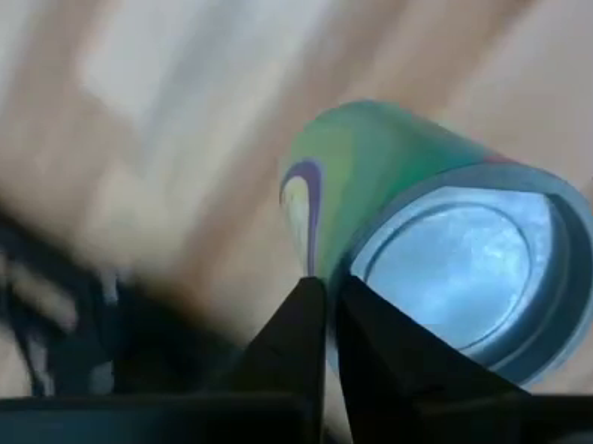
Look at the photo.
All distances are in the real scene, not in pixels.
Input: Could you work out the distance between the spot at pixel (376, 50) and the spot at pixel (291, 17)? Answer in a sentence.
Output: In the real scene, the spot at pixel (376, 50) and the spot at pixel (291, 17) are separated by 1.8 in, point to point.
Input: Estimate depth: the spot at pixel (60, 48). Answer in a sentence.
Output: The camera depth at the spot at pixel (60, 48) is 10.5 in.
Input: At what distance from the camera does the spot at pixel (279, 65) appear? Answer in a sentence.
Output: The distance between the lens and the spot at pixel (279, 65) is 10.0 in.
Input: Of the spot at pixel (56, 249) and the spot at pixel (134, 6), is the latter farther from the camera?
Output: Nope
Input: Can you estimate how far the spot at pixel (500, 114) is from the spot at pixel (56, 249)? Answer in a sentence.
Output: The spot at pixel (56, 249) and the spot at pixel (500, 114) sit about 11.2 in from each other.
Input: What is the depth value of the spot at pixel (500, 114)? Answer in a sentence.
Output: Relative to the camera, the spot at pixel (500, 114) sits at a depth of 9.8 in.
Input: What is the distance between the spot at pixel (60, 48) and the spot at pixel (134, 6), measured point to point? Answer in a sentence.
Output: The straight-line distance between the spot at pixel (60, 48) and the spot at pixel (134, 6) is 2.0 in.
